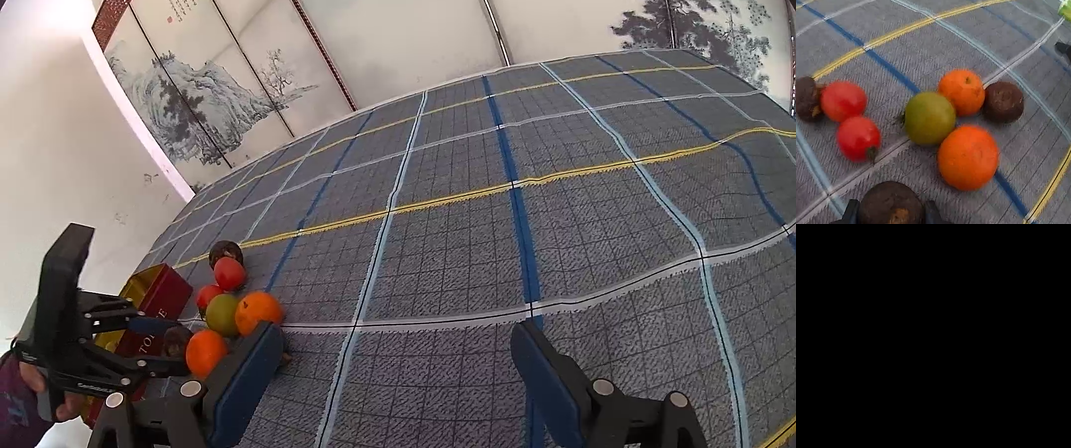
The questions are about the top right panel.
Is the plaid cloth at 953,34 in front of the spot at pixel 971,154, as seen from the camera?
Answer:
No.
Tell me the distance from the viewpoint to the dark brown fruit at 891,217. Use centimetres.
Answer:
About 9.0 centimetres.
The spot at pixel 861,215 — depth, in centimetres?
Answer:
About 9.0 centimetres.
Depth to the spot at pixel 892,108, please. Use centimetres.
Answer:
About 15.6 centimetres.
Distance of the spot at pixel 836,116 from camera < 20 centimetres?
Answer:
Yes.
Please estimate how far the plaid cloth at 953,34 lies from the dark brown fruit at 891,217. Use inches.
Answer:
About 8.1 inches.
